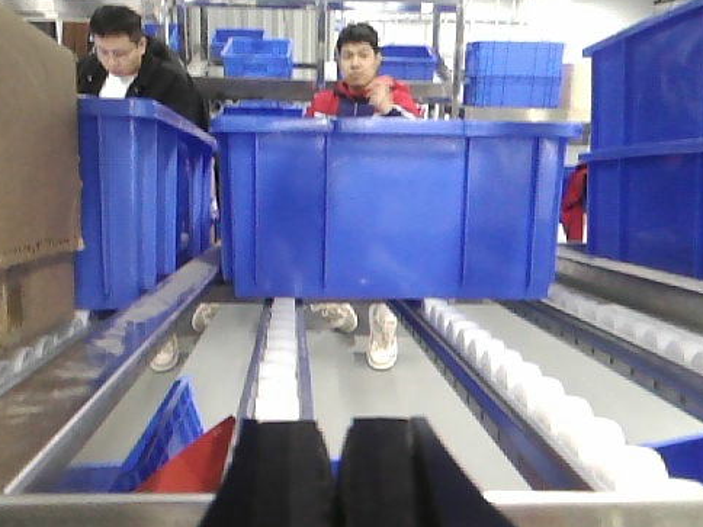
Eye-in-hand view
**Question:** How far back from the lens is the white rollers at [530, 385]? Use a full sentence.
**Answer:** Relative to the camera, the white rollers at [530, 385] sits at a depth of 41.0 centimetres.

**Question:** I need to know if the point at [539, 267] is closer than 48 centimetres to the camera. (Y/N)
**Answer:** N

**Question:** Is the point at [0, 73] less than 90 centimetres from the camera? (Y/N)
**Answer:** Y

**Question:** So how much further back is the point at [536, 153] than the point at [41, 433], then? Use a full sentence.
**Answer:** The range offset of the point at [536, 153] beyond the point at [41, 433] is 42.8 centimetres.

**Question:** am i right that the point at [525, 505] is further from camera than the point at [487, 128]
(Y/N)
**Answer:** N

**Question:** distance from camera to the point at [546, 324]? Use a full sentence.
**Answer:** The depth of the point at [546, 324] is 70.1 centimetres.

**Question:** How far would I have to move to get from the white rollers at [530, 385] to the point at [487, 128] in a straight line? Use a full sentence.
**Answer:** Measured point to point, the white rollers at [530, 385] and the point at [487, 128] are 34.0 centimetres apart.

